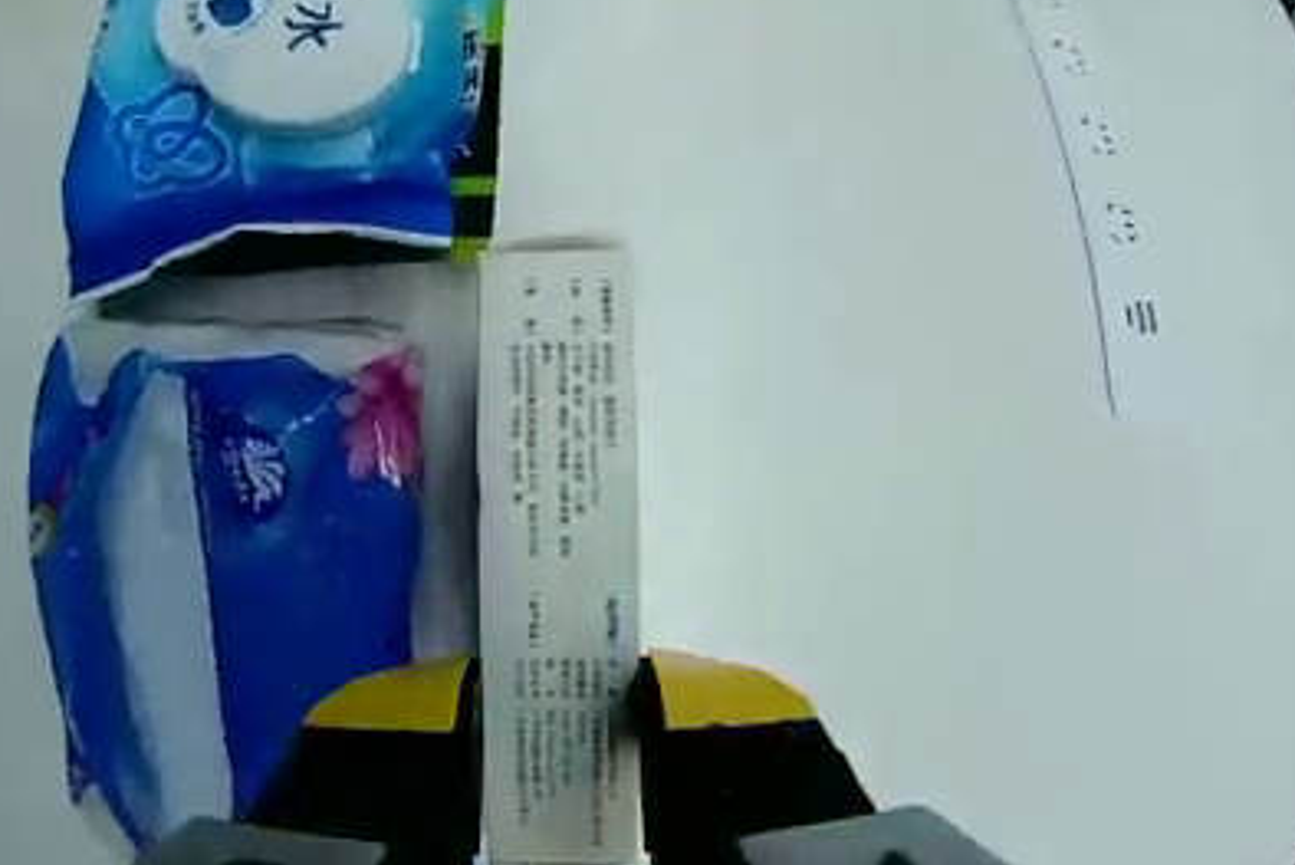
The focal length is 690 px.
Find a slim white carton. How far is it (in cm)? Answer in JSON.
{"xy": [560, 567], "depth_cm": 11.5}
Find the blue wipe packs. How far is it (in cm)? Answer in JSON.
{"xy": [294, 8], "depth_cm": 15.2}
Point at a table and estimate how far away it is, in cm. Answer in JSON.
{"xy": [885, 304], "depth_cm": 20.0}
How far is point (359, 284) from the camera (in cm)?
18.0
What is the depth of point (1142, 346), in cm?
21.7
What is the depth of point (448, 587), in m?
0.17
